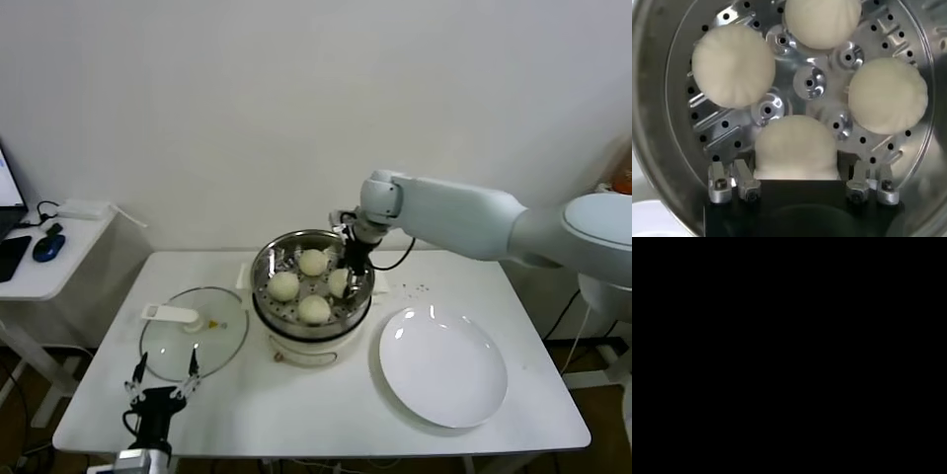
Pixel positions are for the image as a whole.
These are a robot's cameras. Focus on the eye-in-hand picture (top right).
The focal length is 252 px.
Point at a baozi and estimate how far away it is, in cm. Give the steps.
Position in the image: (733, 65)
Opposite edges: (720, 26), (746, 105)
Span in pixels = sqrt((746 - 720)^2 + (105 - 26)^2) = 83 px
Real span: about 7.1 cm
Distance from the camera = focal length * real span / span in pixels = 252 * 7.1 / 83 = 21.6 cm
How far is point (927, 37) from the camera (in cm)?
26.0
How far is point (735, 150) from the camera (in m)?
0.244
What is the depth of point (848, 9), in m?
0.223
